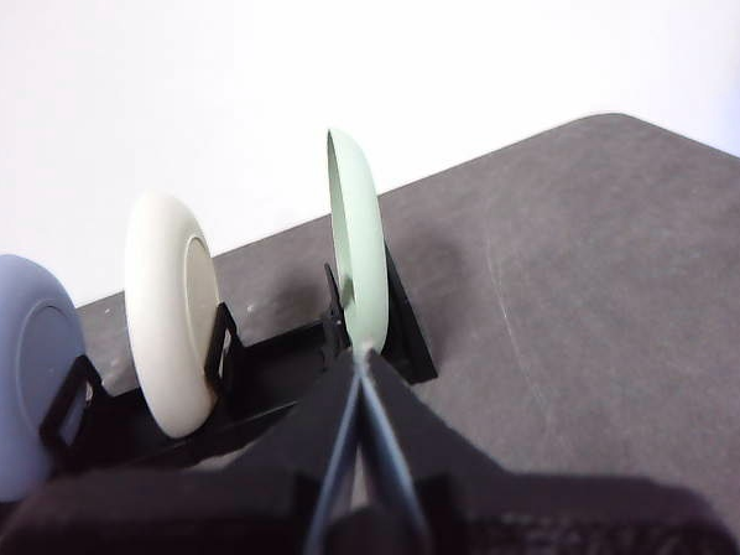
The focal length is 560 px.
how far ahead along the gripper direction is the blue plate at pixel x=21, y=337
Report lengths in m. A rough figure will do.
0.26m
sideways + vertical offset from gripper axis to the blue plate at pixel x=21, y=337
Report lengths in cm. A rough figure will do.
left by 26cm, then down by 14cm
